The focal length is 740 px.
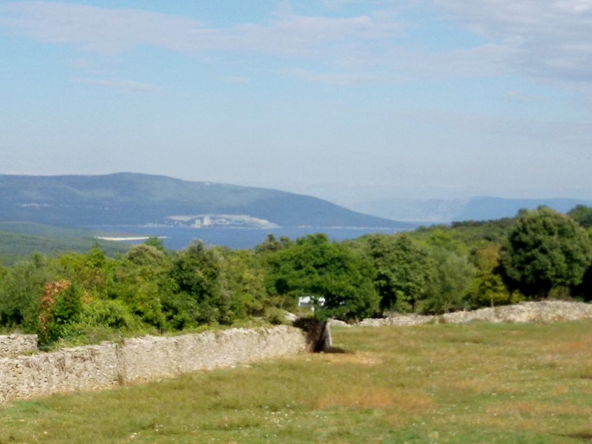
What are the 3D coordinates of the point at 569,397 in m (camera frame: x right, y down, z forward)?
(9.19, 5.91, 24.48)

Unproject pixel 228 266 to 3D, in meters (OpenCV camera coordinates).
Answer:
(-4.04, 2.65, 44.25)

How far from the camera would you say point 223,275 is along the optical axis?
3902 centimetres

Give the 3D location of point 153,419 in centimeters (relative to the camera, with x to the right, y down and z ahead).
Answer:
(-374, 518, 1942)

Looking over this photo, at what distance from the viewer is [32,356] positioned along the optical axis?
2162 centimetres

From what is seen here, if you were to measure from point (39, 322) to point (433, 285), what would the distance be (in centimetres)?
4869

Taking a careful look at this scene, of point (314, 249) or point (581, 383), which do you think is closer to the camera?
point (581, 383)

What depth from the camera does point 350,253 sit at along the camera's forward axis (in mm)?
43303

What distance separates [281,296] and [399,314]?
2766cm

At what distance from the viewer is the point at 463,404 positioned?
24110mm

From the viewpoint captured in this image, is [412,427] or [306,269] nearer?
[412,427]

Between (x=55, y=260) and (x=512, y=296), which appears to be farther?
(x=512, y=296)

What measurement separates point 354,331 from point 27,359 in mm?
35118

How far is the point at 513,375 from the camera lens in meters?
31.0

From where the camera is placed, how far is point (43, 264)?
51016 mm

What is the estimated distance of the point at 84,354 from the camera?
930 inches

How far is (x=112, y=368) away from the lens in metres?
24.9

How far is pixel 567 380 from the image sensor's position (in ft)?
96.2

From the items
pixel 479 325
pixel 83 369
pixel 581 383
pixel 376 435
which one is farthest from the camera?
pixel 479 325

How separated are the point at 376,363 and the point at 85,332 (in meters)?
14.5

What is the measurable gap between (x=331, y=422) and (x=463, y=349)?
24.2 meters

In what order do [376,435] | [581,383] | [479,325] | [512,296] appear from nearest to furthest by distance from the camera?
1. [376,435]
2. [581,383]
3. [479,325]
4. [512,296]

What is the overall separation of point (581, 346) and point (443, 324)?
17058 mm
